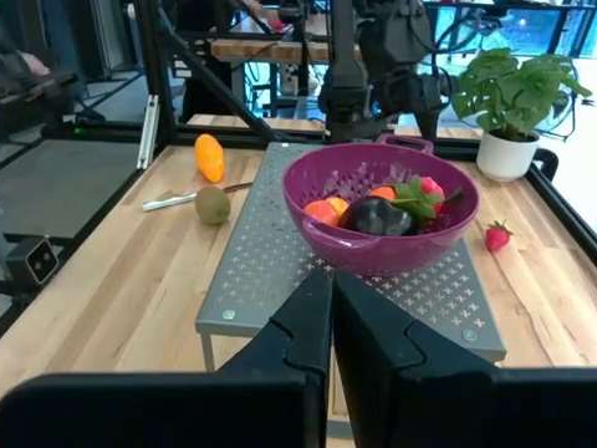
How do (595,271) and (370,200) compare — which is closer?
(370,200)

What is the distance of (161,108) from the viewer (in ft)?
2.631

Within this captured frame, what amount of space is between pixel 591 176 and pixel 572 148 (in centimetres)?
47.6

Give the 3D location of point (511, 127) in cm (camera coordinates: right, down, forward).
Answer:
(37.3, -16.9, 70.1)

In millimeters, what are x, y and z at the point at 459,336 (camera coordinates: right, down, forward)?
(111, 78, 279)

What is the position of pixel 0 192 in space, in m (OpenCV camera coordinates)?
(-1.696, -0.181, 2.292)

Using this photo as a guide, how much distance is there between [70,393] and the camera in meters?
0.035

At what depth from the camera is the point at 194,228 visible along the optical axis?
23.92 inches

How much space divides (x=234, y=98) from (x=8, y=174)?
2.359m

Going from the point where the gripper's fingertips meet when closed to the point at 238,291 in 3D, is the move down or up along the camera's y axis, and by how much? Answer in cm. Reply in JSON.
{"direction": "down", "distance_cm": 3.4}

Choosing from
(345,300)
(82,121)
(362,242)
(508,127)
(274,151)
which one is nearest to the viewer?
(345,300)

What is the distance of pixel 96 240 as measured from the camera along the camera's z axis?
1.895ft

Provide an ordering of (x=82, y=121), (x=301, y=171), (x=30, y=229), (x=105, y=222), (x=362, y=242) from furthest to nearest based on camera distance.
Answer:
(x=30, y=229) > (x=82, y=121) > (x=105, y=222) > (x=301, y=171) > (x=362, y=242)

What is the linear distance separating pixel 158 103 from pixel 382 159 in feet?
1.880

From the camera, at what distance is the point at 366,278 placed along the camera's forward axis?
1.018 feet

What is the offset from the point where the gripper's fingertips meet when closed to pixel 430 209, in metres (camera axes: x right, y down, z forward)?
(0.086, -0.029, 0.187)

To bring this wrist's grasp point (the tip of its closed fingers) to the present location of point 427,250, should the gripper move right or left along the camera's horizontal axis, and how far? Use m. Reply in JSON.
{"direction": "right", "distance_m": 0.073}

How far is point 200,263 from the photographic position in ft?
1.783

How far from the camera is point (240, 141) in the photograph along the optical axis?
0.841 meters

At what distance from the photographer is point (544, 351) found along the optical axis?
436 mm

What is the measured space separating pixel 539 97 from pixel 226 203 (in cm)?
50.2

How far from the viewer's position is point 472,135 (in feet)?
2.948

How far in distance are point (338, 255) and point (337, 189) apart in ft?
0.386

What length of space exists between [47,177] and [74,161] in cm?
22.1

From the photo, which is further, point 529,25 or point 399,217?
point 529,25

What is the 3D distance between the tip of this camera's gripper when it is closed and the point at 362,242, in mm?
145

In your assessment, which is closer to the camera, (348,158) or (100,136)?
(348,158)
